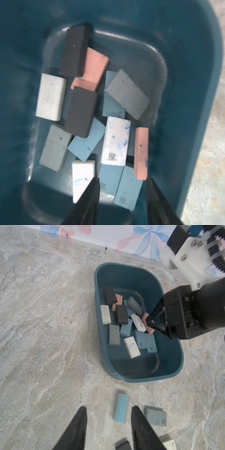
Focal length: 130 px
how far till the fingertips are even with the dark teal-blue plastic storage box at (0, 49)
4.6 centimeters
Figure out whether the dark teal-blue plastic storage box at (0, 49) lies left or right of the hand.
Left
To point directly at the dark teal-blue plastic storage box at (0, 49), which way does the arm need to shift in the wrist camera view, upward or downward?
Up
